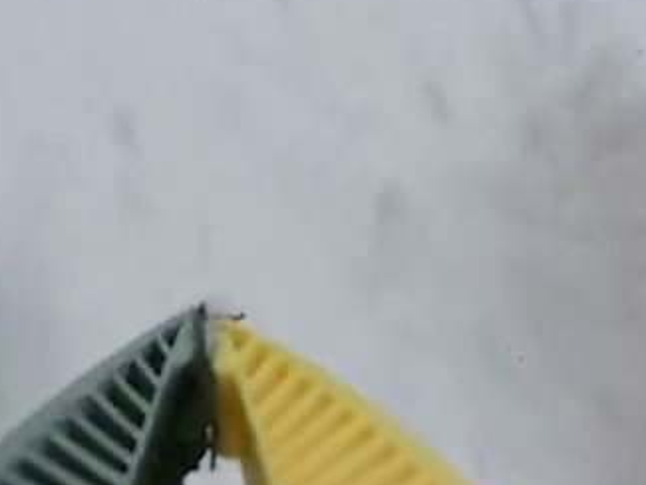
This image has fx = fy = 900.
Q: The point at x=444, y=309 — depth?
A) 12.6 centimetres B) 7.2 centimetres C) 4.2 centimetres D) 21.9 centimetres
A: D
Q: The point at x=527, y=319 — depth?
A) 21.8 centimetres B) 166.1 centimetres C) 42.9 centimetres D) 84.4 centimetres
A: A
Q: The point at x=400, y=283 — depth?
A) 180.2 centimetres B) 89.5 centimetres C) 44.5 centimetres D) 22.1 centimetres
A: D
Q: The point at x=161, y=418 — depth?
A) 10.7 centimetres B) 6.6 centimetres
A: A
